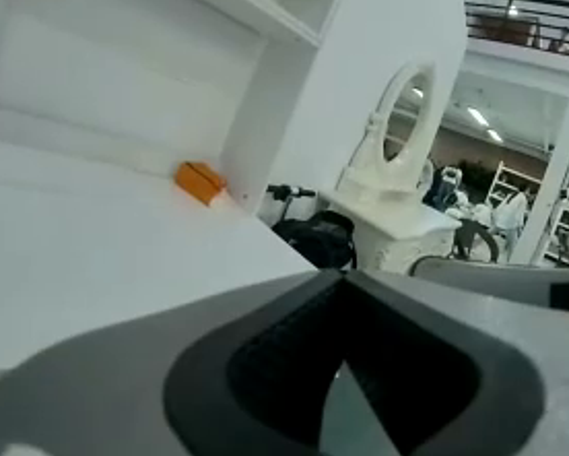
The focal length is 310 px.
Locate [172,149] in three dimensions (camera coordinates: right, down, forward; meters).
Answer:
(-0.325, -0.208, 0.869)

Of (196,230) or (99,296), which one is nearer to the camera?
(99,296)

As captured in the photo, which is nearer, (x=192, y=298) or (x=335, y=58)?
(x=192, y=298)

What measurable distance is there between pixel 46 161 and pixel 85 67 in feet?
0.765

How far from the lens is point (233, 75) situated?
2.815 feet

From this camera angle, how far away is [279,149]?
812mm

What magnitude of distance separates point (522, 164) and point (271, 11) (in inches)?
246.89

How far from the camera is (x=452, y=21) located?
4.880ft

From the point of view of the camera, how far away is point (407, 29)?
4.033 ft

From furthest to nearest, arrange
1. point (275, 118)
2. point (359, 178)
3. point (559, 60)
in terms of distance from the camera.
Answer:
point (559, 60), point (359, 178), point (275, 118)

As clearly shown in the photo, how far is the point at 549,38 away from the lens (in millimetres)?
2403

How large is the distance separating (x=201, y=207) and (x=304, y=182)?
1.895 ft

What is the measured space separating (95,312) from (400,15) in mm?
1525

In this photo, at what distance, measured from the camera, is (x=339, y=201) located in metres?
1.355

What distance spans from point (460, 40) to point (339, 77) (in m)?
1.347

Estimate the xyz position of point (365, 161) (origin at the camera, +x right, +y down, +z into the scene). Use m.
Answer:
(0.398, -0.312, 1.481)

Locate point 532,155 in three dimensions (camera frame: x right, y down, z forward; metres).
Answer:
(4.654, -1.052, 4.709)

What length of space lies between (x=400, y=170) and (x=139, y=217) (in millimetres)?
1521

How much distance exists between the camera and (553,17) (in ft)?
7.567

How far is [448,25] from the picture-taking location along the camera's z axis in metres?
1.474

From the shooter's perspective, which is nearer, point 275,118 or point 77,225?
point 77,225

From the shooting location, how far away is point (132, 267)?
0.507 metres

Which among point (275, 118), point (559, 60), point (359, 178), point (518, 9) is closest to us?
point (275, 118)
